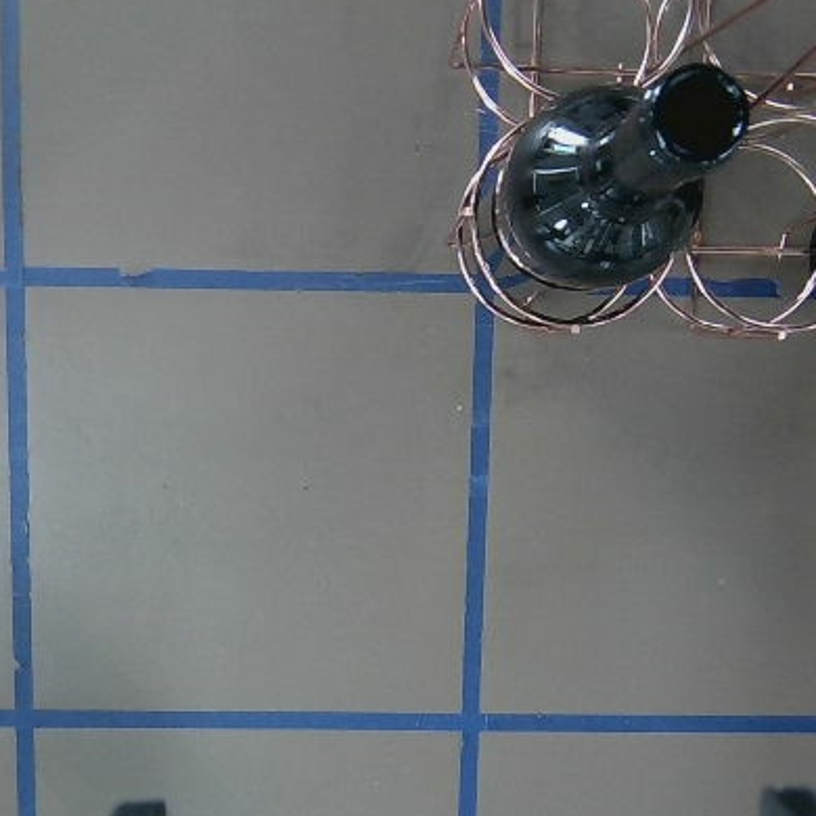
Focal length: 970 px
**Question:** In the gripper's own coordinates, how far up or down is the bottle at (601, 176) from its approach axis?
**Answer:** Up by 136 millimeters

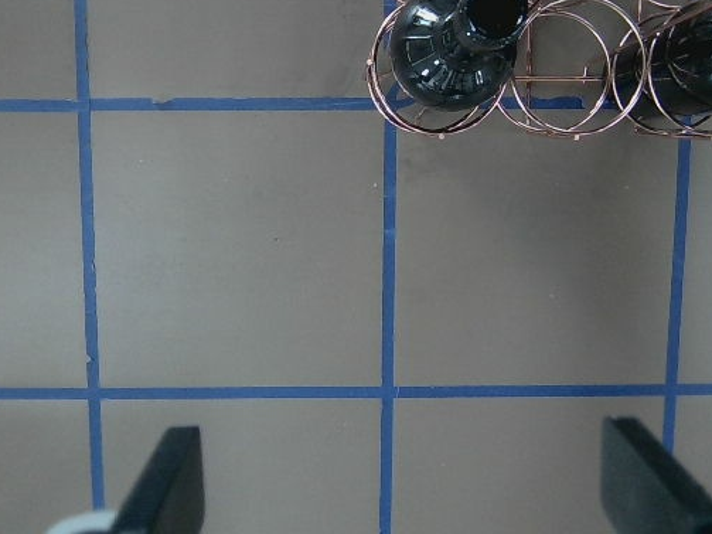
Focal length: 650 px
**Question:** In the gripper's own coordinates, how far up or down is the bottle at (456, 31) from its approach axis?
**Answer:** Up by 119 millimeters

